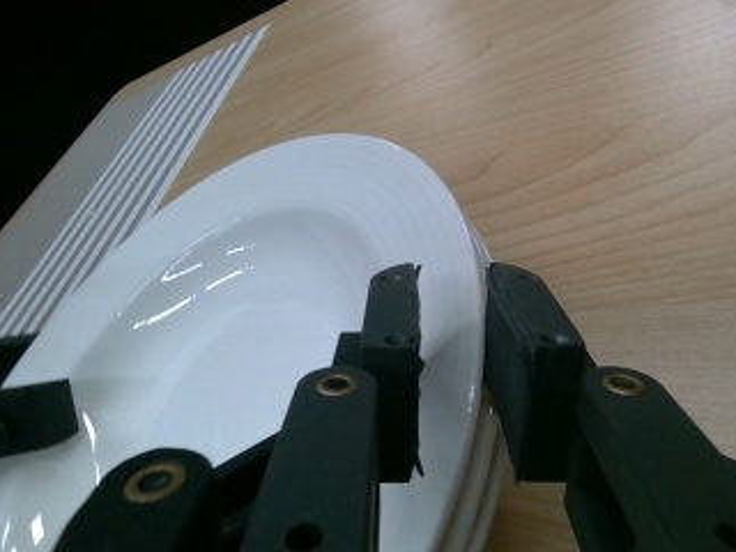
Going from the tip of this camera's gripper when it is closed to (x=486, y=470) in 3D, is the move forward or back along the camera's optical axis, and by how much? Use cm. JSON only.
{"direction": "back", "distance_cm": 2.4}

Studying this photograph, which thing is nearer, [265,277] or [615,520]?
[615,520]

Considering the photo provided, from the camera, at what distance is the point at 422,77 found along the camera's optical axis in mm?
294

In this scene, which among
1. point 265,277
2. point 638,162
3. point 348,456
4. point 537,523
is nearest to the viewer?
point 348,456

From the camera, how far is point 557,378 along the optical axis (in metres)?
0.07

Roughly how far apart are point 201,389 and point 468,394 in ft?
0.46

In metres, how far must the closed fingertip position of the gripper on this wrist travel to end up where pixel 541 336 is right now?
0.04

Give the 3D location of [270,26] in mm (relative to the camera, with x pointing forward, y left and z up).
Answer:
(524, 100, 257)

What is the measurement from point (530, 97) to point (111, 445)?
0.763 feet

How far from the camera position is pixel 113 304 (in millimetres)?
223

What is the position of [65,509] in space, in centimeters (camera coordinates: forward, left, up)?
(18.6, 10.7, -8.3)

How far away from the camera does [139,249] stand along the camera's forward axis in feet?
0.76

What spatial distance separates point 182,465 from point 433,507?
0.04 m

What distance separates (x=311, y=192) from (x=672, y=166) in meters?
0.13

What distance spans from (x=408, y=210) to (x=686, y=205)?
0.312 feet

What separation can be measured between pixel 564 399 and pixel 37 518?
194mm

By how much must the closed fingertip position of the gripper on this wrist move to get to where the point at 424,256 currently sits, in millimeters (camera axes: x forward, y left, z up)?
(7, 5, 13)

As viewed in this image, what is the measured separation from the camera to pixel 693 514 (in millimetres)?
47

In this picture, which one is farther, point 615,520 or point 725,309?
point 725,309

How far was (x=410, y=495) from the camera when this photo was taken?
0.273 ft

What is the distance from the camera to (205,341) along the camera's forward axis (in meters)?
0.21

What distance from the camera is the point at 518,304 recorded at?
84 mm

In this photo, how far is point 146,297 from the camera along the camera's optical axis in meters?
0.22

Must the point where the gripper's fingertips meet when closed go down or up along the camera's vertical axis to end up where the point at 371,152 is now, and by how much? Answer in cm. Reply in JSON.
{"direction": "up", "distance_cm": 5.0}

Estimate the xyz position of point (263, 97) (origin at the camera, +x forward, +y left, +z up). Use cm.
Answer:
(41.2, 8.4, 14.4)

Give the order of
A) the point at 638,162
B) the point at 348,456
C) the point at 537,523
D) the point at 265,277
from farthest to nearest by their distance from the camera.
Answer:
the point at 265,277 → the point at 638,162 → the point at 537,523 → the point at 348,456
